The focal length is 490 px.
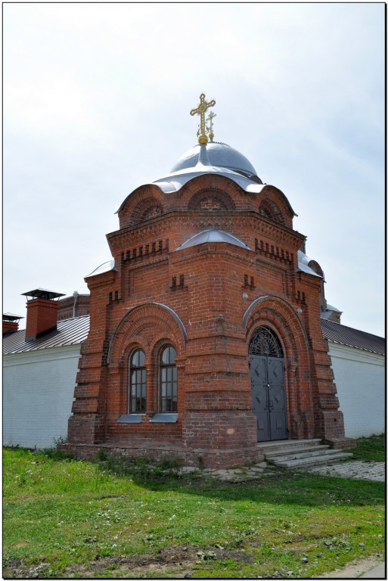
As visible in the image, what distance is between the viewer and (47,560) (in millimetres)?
4680

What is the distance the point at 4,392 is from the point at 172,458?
9524mm

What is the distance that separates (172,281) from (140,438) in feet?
12.0

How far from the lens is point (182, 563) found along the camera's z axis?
4.57 m

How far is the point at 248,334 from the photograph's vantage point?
1106 cm

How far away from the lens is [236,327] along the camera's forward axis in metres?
10.2

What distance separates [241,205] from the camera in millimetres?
11938

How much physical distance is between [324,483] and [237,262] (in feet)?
15.6

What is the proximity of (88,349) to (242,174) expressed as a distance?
23.2ft

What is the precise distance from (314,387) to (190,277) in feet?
15.2

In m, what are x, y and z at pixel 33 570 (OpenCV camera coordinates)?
(-1.48, 2.57, 4.49)

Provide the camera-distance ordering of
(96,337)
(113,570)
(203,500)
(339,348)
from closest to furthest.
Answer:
(113,570)
(203,500)
(96,337)
(339,348)

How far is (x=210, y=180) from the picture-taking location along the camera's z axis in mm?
12172

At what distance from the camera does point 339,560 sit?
464 centimetres

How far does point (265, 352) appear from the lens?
39.0 ft

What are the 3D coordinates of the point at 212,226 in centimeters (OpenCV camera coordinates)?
(45, -153, 1168)

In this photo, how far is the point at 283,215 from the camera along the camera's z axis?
1331 centimetres

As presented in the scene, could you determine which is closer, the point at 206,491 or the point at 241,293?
the point at 206,491

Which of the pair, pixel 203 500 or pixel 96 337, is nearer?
pixel 203 500

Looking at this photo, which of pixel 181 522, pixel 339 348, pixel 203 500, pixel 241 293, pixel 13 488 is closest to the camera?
pixel 181 522

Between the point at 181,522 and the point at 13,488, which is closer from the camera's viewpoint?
the point at 181,522

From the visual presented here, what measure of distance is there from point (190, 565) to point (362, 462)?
7.60 m

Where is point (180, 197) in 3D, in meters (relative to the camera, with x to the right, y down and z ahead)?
(-0.34, -2.30, 12.02)
